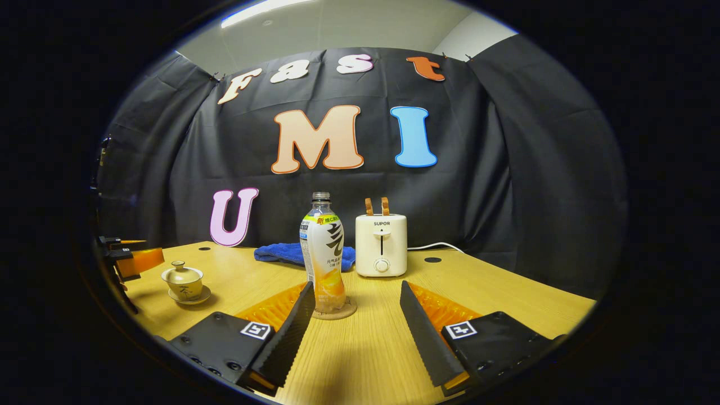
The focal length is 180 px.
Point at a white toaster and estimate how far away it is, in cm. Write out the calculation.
Pixel: (381, 229)
Opposite edges: (355, 245), (406, 245)
Size in pixels = 406 - 355 = 51 px
Physical size ≈ 11.6 cm
Distance from the camera = focal length × physical size / size in pixels = 180 × 11.6 / 51 = 40.9 cm
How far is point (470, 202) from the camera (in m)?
0.607
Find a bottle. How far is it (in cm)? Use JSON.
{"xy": [321, 225], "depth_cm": 22.3}
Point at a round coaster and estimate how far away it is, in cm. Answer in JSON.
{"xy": [346, 311], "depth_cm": 24.0}
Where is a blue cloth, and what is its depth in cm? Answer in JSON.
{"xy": [281, 252], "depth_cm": 45.9}
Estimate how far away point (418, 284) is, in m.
0.340
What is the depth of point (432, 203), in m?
0.616
